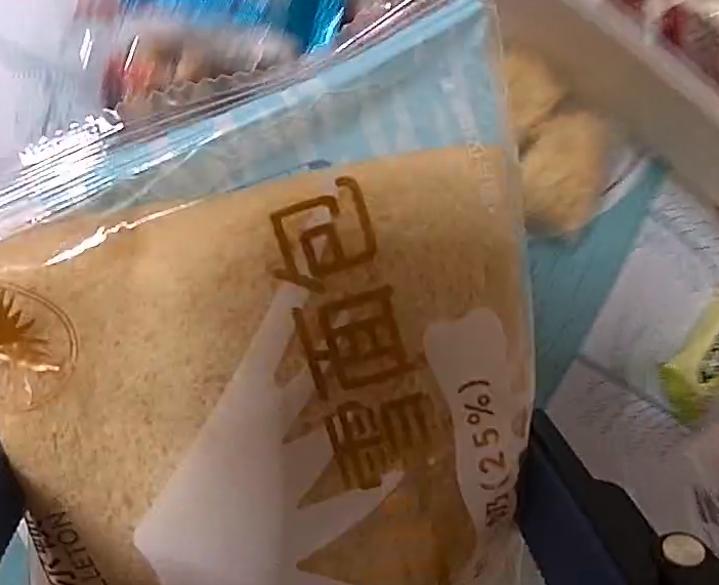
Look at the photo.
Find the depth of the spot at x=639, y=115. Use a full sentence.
Looking through the camera, the spot at x=639, y=115 is about 0.219m away.
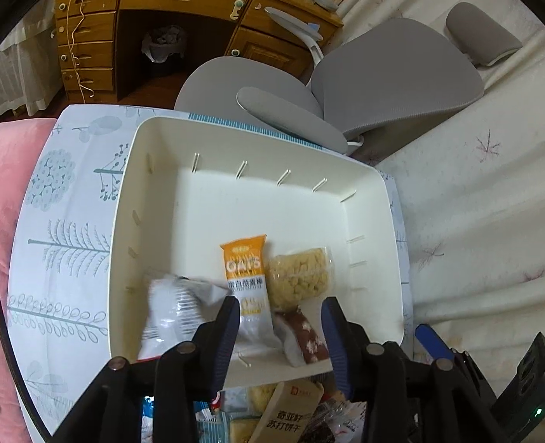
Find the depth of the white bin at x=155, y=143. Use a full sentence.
Looking through the camera, the white bin at x=155, y=143 is about 0.229m away.
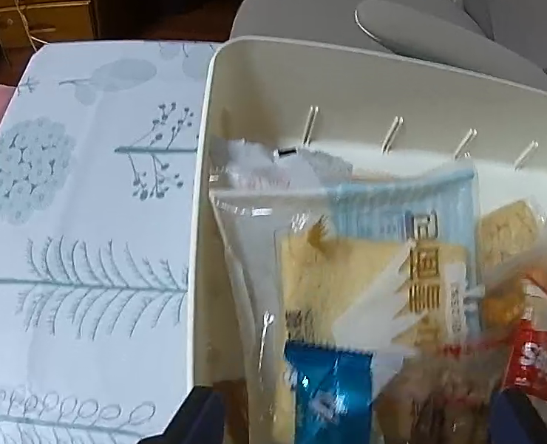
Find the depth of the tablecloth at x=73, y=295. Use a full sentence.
Looking through the camera, the tablecloth at x=73, y=295 is about 0.259m away.
